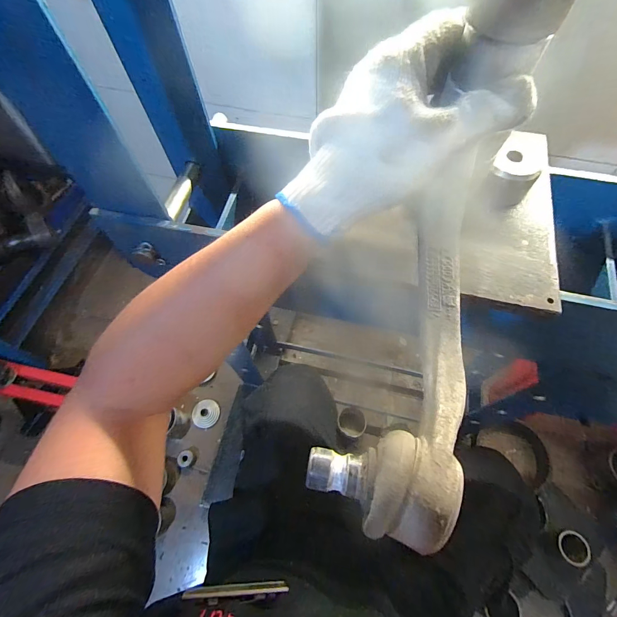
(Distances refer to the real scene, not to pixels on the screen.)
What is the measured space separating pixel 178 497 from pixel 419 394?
2.271ft

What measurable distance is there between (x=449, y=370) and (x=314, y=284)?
87.3 cm

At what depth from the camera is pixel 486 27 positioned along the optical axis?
0.566ft

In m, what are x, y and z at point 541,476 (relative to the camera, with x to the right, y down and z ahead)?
(0.566, 0.406, 0.793)

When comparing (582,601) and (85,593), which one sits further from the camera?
(582,601)

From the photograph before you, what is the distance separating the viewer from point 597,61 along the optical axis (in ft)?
1.98

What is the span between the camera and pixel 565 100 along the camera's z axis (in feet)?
2.14

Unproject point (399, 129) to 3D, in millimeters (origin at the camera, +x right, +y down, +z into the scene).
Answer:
(49, -97, 178)

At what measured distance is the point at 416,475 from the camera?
117mm

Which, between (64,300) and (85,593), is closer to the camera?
(85,593)

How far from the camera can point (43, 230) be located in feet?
3.08

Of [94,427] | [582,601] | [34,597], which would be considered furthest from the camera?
[582,601]

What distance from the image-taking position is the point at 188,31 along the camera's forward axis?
555 mm

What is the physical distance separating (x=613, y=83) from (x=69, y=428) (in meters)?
0.96

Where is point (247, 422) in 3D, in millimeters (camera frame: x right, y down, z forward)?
(-131, 244, 702)

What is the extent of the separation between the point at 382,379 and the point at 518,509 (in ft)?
1.38

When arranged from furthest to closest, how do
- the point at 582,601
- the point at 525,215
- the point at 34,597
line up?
the point at 582,601 → the point at 525,215 → the point at 34,597

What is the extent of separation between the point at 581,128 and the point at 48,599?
983 mm

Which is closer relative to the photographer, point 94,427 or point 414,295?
point 94,427

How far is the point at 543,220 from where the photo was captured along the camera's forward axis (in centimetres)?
27.6

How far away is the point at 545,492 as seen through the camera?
2.541 ft

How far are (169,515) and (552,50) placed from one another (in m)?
1.31

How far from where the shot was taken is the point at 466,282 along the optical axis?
0.25 m
